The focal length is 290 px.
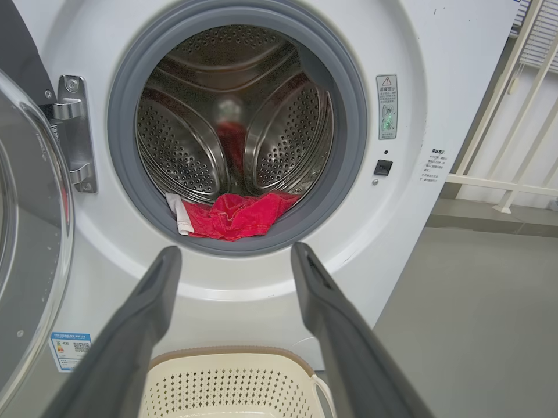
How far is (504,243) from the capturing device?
124.2 centimetres

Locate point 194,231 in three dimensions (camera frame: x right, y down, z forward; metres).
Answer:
(-0.113, 0.032, 0.377)

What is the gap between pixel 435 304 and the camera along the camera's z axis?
0.86 meters

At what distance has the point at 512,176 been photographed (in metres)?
1.32

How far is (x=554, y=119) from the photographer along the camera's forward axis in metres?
1.16

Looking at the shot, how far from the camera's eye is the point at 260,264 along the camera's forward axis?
0.44 meters

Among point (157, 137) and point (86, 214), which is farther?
point (157, 137)

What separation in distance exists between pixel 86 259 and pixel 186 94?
0.37m

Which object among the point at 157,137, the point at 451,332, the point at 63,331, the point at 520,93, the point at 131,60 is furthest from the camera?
the point at 520,93

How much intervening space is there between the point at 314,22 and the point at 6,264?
0.36 metres

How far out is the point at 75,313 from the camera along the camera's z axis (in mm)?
392

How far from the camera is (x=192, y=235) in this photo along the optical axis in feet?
1.25

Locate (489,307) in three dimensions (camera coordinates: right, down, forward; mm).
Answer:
(615, 289, 900)

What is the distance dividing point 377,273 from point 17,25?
20.10 inches

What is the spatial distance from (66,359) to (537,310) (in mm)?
1227

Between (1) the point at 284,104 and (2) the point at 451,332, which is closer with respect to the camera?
(1) the point at 284,104

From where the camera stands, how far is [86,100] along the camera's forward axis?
0.910ft

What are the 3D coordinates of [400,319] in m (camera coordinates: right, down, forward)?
(0.313, 0.286, 0.783)

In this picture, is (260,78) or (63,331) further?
(260,78)

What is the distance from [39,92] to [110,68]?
0.07 m

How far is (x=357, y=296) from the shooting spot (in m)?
0.49

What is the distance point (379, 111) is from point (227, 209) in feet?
0.84

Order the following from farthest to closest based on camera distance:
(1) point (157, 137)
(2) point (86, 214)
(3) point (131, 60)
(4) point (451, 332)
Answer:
(4) point (451, 332)
(1) point (157, 137)
(2) point (86, 214)
(3) point (131, 60)
